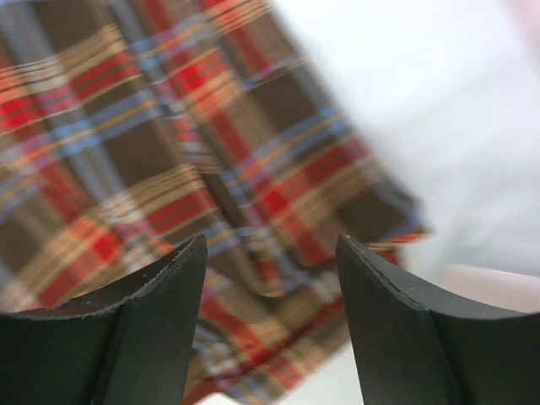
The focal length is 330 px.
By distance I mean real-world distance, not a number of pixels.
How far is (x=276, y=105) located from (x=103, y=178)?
153 mm

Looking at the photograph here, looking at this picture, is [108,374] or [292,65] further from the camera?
[292,65]

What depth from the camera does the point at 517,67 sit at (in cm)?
30.9

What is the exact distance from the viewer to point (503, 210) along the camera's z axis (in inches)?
11.64

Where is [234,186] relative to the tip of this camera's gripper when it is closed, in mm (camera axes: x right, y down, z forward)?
(-29, -29, 127)

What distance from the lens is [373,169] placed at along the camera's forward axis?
11.34 inches

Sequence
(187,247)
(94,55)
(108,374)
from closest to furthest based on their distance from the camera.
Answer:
1. (108,374)
2. (187,247)
3. (94,55)

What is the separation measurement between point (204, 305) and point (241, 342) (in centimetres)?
4.3

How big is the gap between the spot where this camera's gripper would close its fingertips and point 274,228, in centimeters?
12.6

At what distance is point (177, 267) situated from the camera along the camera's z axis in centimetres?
10.8

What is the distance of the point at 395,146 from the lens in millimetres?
294

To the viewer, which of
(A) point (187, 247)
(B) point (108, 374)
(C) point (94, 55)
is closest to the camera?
(B) point (108, 374)

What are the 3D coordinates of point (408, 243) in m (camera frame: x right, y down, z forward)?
(0.120, 0.037, 0.292)

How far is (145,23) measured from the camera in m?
0.272

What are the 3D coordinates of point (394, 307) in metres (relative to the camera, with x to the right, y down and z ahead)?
(0.031, 0.026, 0.083)

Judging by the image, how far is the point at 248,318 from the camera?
10.63 inches

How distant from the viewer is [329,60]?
11.69 inches

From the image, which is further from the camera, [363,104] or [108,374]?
[363,104]

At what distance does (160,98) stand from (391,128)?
0.648 ft

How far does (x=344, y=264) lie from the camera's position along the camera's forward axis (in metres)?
0.140

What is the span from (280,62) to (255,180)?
10.5cm

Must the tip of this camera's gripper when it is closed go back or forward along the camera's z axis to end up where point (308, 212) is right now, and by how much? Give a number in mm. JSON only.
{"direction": "forward", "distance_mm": 128}

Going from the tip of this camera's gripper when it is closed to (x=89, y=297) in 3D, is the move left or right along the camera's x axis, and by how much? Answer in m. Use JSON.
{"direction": "left", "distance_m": 0.044}

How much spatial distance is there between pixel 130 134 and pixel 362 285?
0.225 meters

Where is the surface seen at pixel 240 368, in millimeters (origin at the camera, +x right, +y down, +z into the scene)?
(-25, 136, 271)

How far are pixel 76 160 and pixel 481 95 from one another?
0.352 metres

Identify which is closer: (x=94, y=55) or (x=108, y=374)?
(x=108, y=374)
